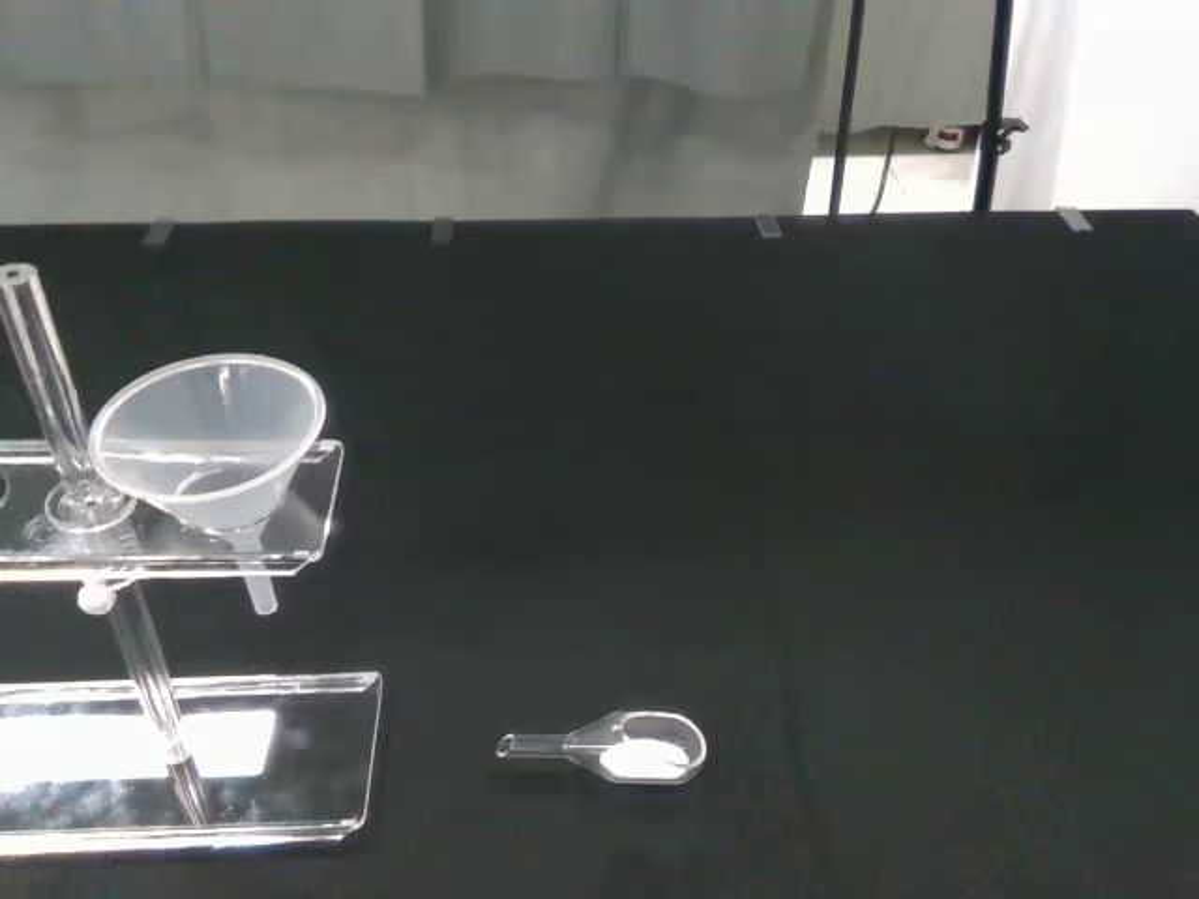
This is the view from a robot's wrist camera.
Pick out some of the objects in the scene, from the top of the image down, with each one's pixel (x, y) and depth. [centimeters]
clear plastic funnel: [214, 442]; 49.3 cm
clear plastic scoop: [651, 748]; 58.5 cm
clear acrylic stand: [147, 761]; 58.2 cm

